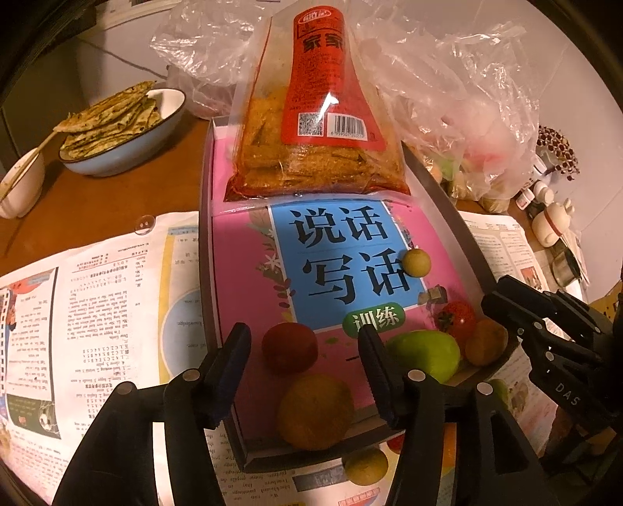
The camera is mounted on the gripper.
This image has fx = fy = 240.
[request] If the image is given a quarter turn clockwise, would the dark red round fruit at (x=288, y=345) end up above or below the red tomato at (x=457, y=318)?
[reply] above
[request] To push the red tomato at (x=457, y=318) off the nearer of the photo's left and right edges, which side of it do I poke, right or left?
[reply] left
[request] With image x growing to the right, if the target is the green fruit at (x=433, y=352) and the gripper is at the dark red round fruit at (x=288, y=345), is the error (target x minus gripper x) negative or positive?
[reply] positive
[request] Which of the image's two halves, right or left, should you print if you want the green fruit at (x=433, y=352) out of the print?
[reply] left
